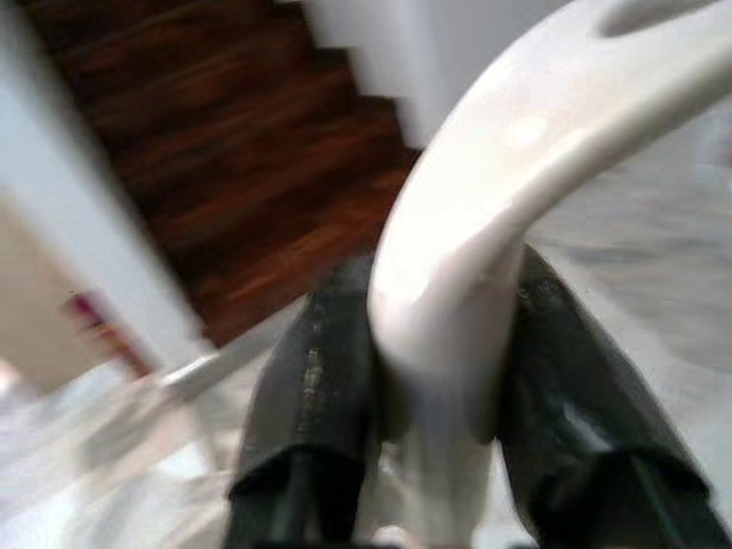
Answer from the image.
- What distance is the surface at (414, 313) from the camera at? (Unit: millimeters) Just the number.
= 58
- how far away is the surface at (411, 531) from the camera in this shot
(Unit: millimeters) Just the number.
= 92
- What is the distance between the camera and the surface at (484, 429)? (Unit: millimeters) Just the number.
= 72
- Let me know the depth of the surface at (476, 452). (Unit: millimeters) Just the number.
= 76
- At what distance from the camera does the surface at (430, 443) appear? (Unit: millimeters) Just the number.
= 73
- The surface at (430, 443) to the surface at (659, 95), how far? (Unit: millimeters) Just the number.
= 65
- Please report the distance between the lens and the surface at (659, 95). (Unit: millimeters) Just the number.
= 72
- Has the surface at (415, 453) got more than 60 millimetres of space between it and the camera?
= yes
